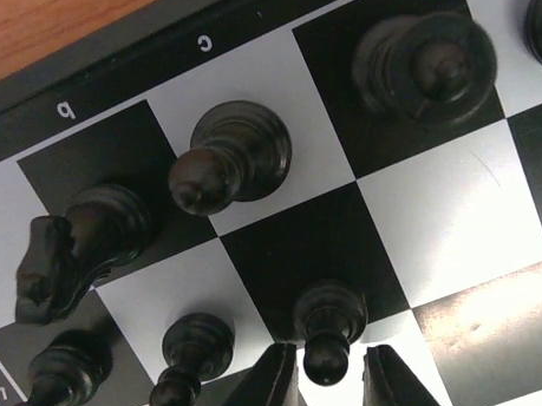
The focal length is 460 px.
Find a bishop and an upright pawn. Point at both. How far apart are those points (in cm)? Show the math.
Bishop: at (228, 162), depth ≈ 6.5 cm
Upright pawn: at (328, 322), depth ≈ 8.9 cm
Offset across the image ≈ 3.2 cm
Depth offset = 8.9 − 6.5 = 2.4 cm
Straight-line distance = √(offset across the image² + depth offset²) = √(3.2² + 2.4²) = 4.0 cm
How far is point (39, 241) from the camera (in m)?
0.07
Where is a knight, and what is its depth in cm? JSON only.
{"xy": [69, 255], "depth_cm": 7.5}
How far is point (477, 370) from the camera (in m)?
0.10
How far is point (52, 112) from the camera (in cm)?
9.2
